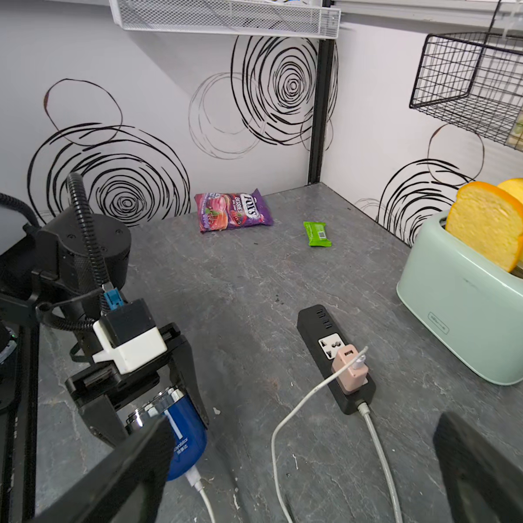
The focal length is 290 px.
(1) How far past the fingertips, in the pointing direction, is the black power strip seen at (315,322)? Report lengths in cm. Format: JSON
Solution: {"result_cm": 31.2}
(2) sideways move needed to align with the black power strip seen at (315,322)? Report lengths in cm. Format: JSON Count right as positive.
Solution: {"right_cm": 1.2}
